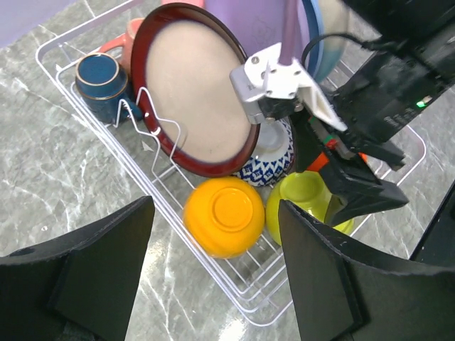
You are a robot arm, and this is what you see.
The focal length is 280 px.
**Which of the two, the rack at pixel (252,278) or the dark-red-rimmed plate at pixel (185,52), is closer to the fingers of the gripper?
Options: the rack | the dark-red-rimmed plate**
the dark-red-rimmed plate

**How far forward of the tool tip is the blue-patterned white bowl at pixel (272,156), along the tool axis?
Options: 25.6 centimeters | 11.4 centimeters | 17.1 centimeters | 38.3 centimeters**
17.1 centimeters

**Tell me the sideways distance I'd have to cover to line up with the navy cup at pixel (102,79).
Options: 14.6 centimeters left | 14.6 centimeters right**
14.6 centimeters left

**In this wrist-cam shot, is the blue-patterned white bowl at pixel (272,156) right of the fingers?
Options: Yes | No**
Yes

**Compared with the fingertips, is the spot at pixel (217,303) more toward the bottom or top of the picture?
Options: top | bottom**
bottom

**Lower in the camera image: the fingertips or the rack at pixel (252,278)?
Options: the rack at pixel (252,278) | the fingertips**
the rack at pixel (252,278)

